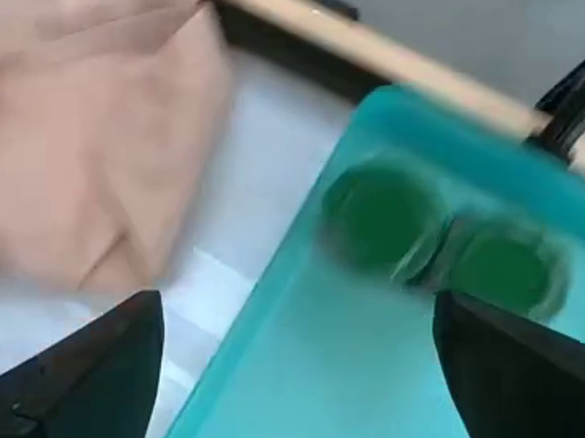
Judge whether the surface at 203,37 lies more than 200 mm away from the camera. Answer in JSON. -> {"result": true}
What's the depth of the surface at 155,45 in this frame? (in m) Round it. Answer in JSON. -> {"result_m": 0.31}
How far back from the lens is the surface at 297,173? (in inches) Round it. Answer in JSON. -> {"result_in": 12}
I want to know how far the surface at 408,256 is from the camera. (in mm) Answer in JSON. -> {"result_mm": 297}
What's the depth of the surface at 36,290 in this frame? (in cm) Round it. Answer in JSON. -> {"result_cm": 32}
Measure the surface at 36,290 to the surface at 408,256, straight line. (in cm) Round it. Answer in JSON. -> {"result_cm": 23}
